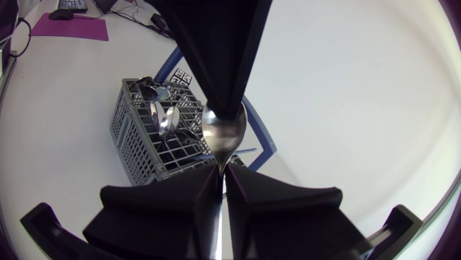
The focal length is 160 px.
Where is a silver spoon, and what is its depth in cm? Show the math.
Location: (224, 133)
Edge pixels: (206, 141), (242, 139)
Apparent size = sqrt((242 - 206)^2 + (141 - 139)^2) = 36 px
Physical size: about 2.2 cm
Depth = focal length * physical size / apparent size = 160 * 2.2 / 36 = 9.8 cm
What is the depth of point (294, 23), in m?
0.62
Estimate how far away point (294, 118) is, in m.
0.67
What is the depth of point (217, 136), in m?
0.10
